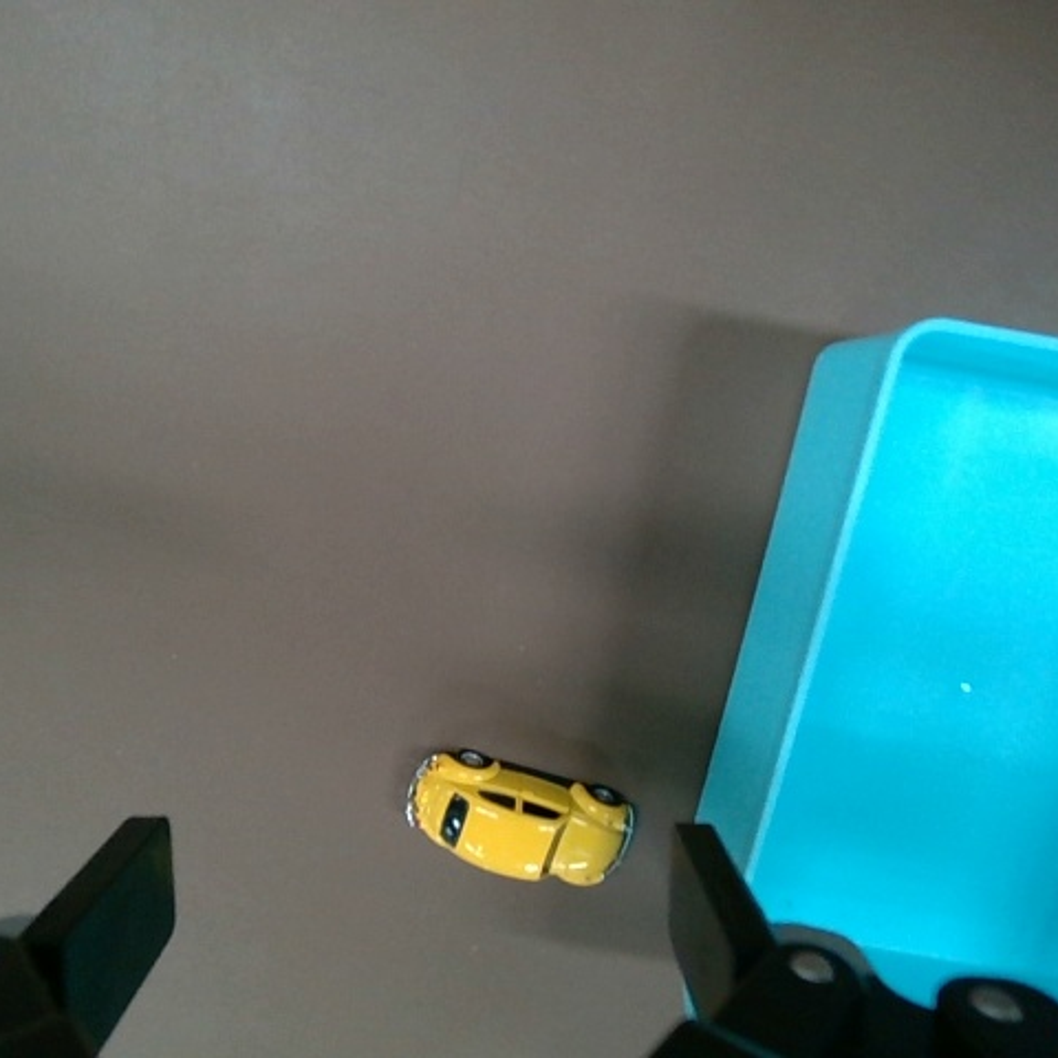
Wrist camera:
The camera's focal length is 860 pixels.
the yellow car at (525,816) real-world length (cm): 11.0
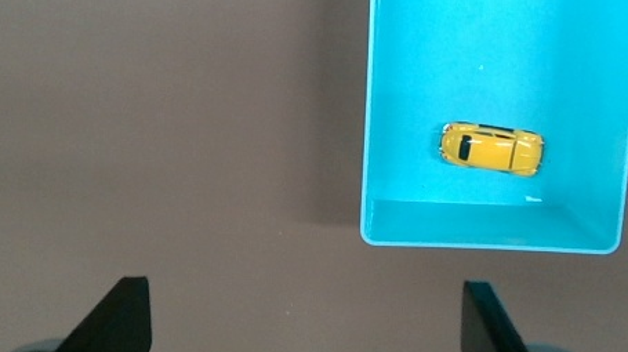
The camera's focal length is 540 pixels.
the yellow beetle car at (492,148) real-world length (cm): 10.5
